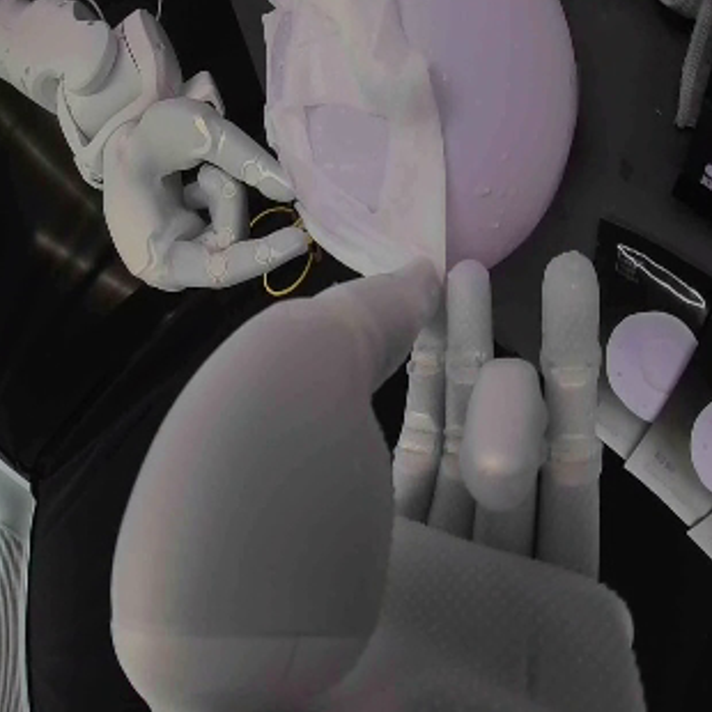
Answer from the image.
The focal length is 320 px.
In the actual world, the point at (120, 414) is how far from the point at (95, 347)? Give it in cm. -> 27.7
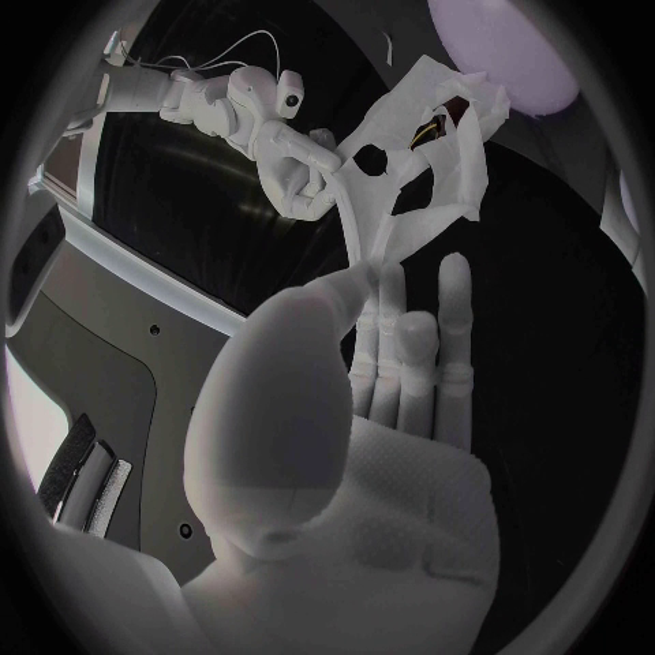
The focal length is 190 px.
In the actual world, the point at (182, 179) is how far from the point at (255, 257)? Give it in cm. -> 69.7
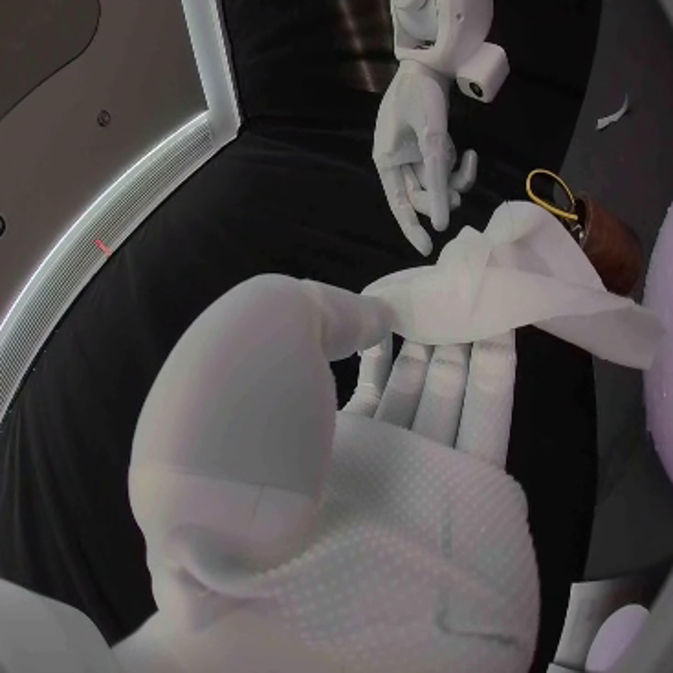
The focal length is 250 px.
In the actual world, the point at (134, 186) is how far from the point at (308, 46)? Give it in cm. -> 105.3
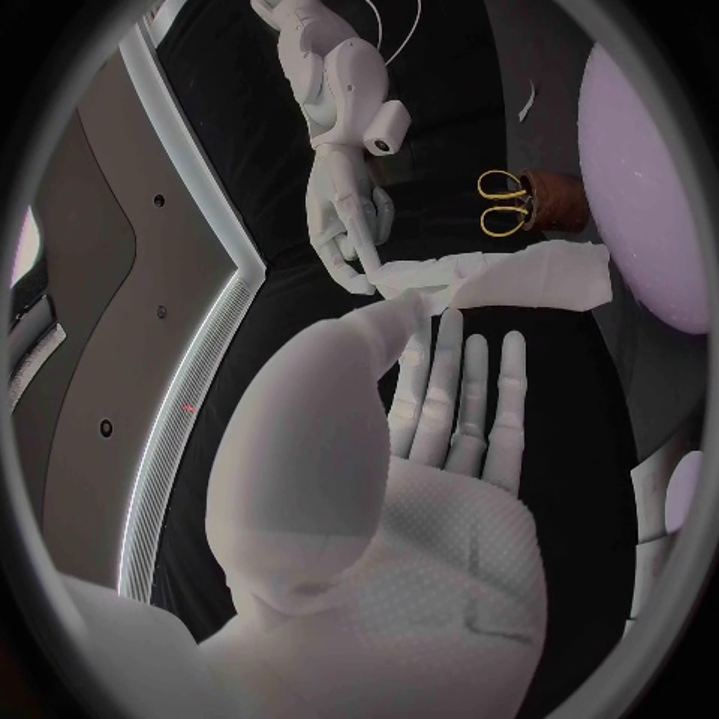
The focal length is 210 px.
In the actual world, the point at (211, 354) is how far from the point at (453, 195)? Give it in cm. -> 167.2
